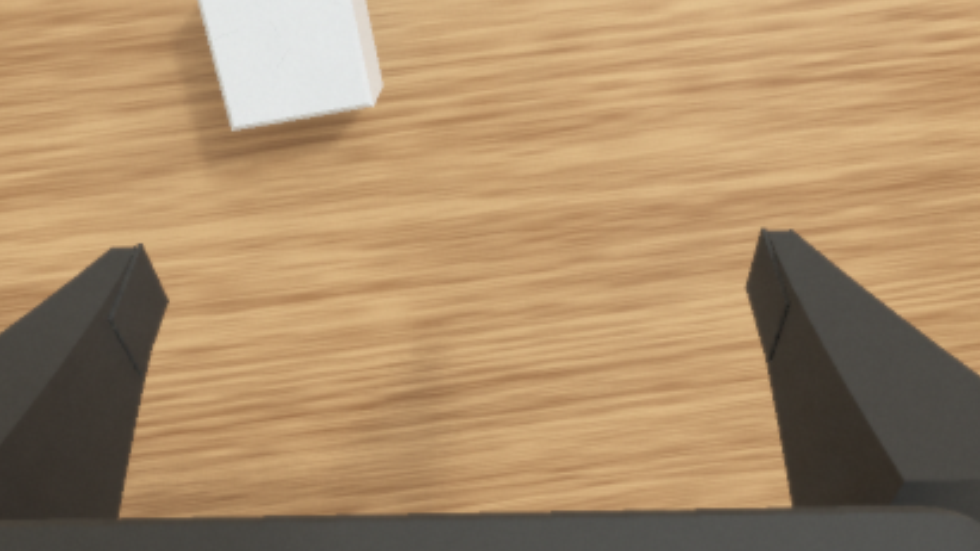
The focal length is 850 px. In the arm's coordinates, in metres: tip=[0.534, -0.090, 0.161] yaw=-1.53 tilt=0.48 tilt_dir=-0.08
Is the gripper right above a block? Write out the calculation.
Block: at (289, 39)
Going straight down, the gripper lands at: (450, 121)
Gap right in the picture ≈ -0.040 m
Gap up in the picture ≈ 0.031 m
Picture right, in the arm's axes = (cos(yaw), sin(yaw)) = (cos(-1.53), sin(-1.53)) = (0.041, -0.999)
Picture up, in the arm's axes = (-sin(yaw), cos(yaw)) = (0.999, 0.041)
Move = gap right * picture right + gap up * picture up = -0.040 * (0.041, -0.999) + 0.031 * (0.999, 0.041) = (0.029, 0.041) m
Target = tip + move = (0.534, -0.090) + (0.029, 0.041) = (0.563, -0.049) m
Distance to move = sqrt(0.029^2 + 0.041^2) = 0.050 m
Lined up (within 0.02 m)? 0.050 >= 0.02, so no
